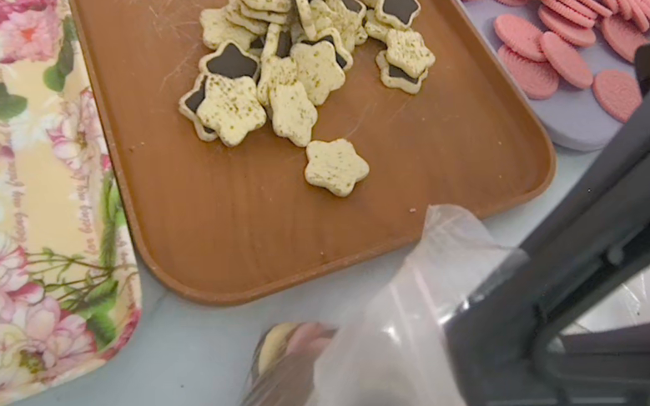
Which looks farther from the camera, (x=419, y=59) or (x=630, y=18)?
(x=630, y=18)

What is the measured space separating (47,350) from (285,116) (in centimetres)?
13.0

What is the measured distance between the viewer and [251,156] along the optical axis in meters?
0.27

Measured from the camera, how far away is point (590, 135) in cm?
33.1

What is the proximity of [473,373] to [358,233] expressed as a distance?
16.6 centimetres

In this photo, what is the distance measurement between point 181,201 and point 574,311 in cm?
18.7

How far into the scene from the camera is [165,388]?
0.692 ft

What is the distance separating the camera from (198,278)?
231mm

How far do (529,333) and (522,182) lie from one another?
218 mm

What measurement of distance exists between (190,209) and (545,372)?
0.18 metres

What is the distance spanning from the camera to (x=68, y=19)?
0.26 meters

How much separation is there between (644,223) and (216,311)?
0.571 ft

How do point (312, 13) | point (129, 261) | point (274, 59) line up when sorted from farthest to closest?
point (312, 13), point (274, 59), point (129, 261)

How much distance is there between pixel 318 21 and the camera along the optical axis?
0.927 ft

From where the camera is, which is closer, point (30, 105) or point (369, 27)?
point (30, 105)

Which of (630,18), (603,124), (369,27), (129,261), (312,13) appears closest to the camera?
(129,261)

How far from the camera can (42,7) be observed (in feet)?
0.92

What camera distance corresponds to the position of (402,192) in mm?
276

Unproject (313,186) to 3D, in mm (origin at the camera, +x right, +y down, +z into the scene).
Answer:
(-5, -8, 265)

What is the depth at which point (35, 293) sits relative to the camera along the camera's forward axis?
214mm

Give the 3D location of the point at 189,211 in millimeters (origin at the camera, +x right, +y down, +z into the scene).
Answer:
(-57, 2, 244)

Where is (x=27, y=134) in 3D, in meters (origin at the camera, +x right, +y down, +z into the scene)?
(-0.126, -0.028, 0.244)
